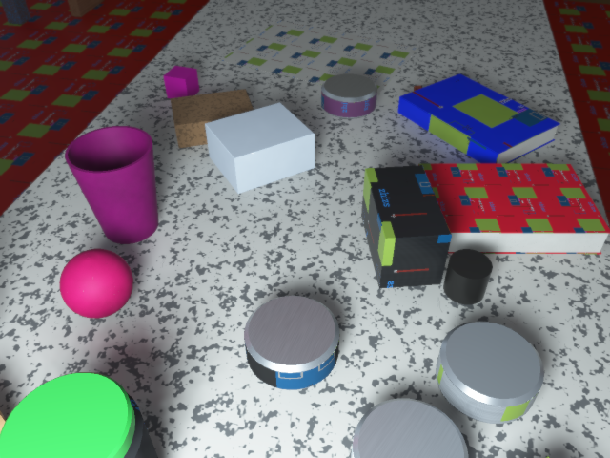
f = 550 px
1. Please report the distance between the lens and the cylinder at pixel (467, 276). (in m) Format: JSON
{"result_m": 0.530}
2. Please report the distance between the lens and pixel (230, 396). (in m) Format: JSON
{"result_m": 0.477}
3. Please report the distance between the lens and the book at pixel (517, 208). (in m) Format: JSON
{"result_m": 0.615}
4. Please report the distance between the lens and the box at pixel (205, 112). (in m) Format: JSON
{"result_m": 0.769}
